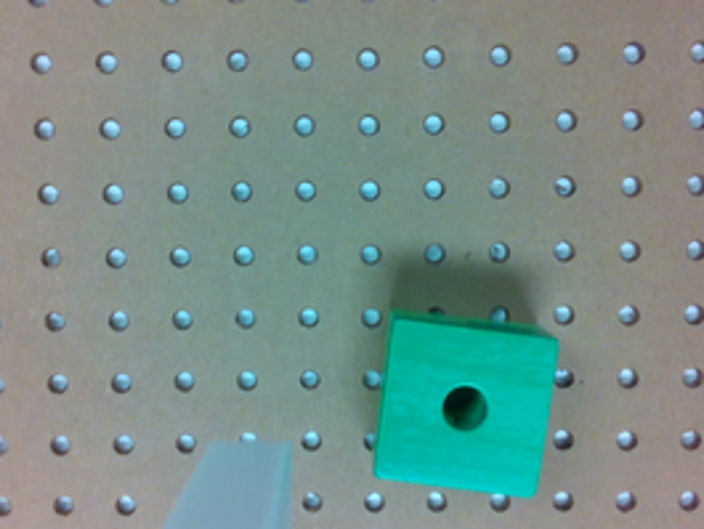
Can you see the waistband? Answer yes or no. No
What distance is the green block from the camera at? 318mm
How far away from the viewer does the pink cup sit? Not found
